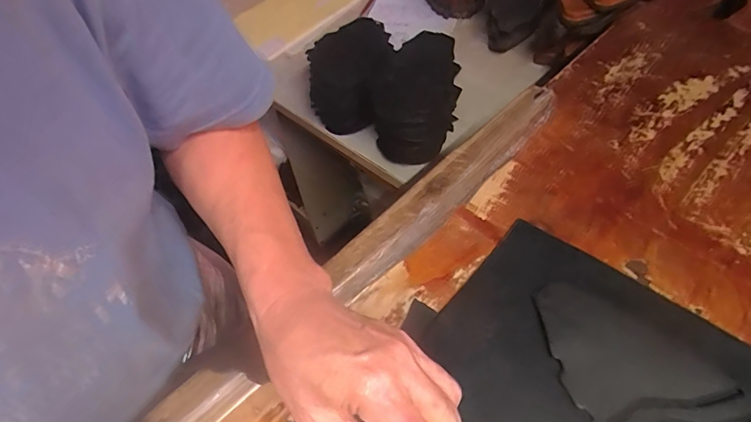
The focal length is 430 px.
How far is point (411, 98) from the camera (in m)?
0.638
